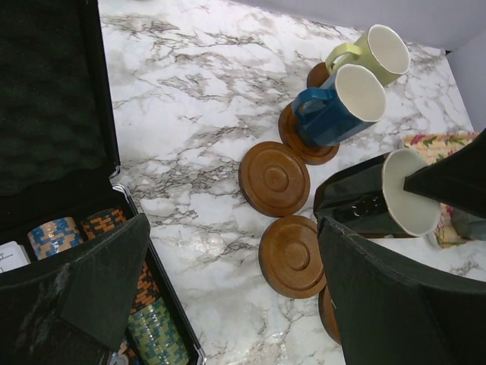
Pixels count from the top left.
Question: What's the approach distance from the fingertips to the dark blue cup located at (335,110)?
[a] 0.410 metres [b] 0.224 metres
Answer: b

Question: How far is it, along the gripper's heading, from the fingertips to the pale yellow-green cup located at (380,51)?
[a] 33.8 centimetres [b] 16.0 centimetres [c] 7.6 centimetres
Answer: a

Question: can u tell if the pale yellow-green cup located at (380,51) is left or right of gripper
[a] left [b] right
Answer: b

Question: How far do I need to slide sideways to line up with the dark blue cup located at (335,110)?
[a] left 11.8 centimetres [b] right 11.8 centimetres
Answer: b

